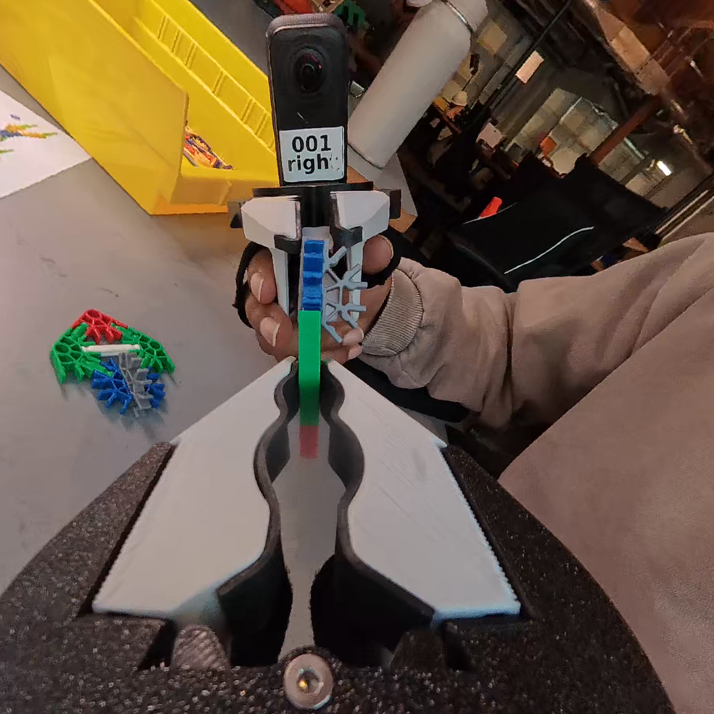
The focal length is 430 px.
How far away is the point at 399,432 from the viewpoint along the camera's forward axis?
10.0 cm

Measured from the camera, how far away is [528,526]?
0.254ft

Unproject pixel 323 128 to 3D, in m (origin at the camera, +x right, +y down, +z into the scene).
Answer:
(-0.023, -0.134, 0.277)

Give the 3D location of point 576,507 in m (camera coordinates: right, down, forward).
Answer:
(0.142, 0.102, 0.289)

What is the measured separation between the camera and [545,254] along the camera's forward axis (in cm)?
130.5

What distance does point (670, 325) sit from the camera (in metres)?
0.339

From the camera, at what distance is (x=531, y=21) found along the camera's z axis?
18.258 feet

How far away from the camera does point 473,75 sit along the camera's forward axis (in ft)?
18.295

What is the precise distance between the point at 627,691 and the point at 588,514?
25.9 cm

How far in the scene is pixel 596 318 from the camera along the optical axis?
0.393m

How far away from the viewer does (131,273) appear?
305 millimetres

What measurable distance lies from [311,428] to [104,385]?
0.479 feet

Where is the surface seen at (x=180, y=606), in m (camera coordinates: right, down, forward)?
(-0.026, 0.037, 0.057)

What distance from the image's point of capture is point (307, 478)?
276mm

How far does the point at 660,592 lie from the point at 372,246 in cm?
23.9

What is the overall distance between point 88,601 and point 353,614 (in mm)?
43
